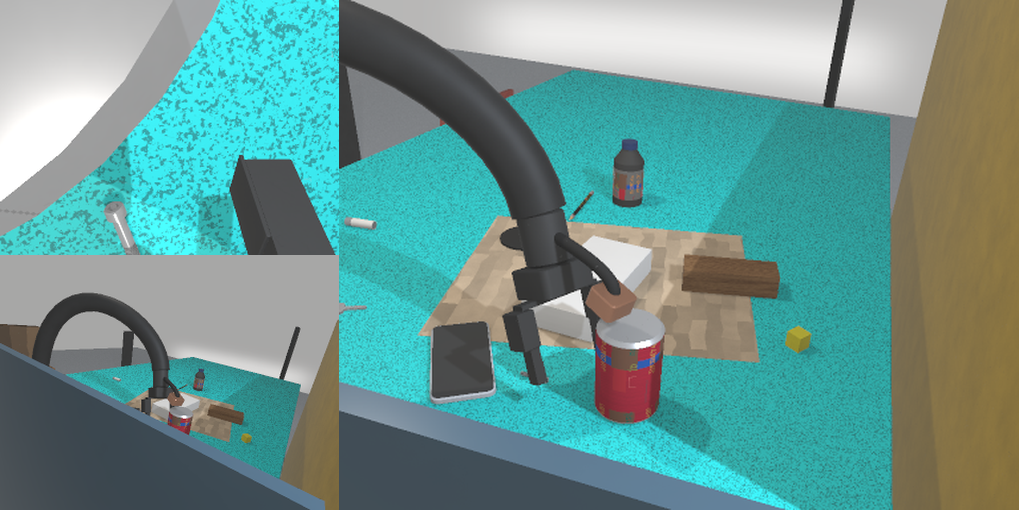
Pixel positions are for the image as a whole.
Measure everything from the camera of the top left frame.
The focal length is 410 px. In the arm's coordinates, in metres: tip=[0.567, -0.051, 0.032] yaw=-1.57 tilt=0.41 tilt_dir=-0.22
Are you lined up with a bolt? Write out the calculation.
Bolt: pixel (128, 239)
Going straight down, the gripper lands at: (72, 131)
Gap right in the picture ≈ 0.019 m
Gap up in the picture ≈ -0.041 m
Picture right, in the arm's axes = (cos(yaw), sin(yaw)) = (cos(-1.57), sin(-1.57)) = (0.001, -1.000)
Picture up, in the arm's axes = (-sin(yaw), cos(yaw)) = (1.000, 0.001)
Move = gap right × picture right + gap up × picture up = 0.019 × (0.001, -1.000) + (-0.041) × (1.000, 0.001) = (-0.041, -0.019) m
Goal = tip + move = (0.567, -0.051) + (-0.041, -0.019) = (0.526, -0.070) m
Distance to move = √((-0.041)² + (-0.019)²) = 0.045 m
Lined up (within 0.02 m)? 0.045 ≥ 0.02, so no
